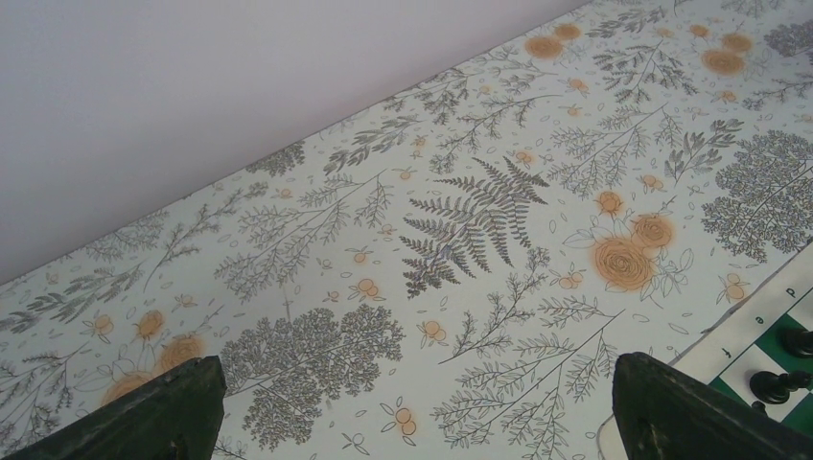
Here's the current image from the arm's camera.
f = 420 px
Operator: Along the approach axis only, how far from the fingertips to the black pawn at pixel (772, 387) in centimeters? Return JSON.
Robot: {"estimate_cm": 12.0}
Operator: How far does the black pawn at pixel (772, 387) sit to either side of the jaws in centimeters? Return JSON. Use signs: + is right.
Robot: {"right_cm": 22.1}
Operator: How far does the hand have to reach forward to get level with the floral cloth at pixel (518, 229) in centimeters? Return JSON.
Robot: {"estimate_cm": 23.1}
Operator: left or right of the gripper, the floral cloth at pixel (518, 229)? Return JSON.
Robot: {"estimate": "right"}
Operator: If I want the jaws centered on the black pawn at pixel (772, 387) vertically in the wrist view, how far up or down do I go in centimeters? Return JSON. Count down as positive.
Robot: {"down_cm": 12.4}
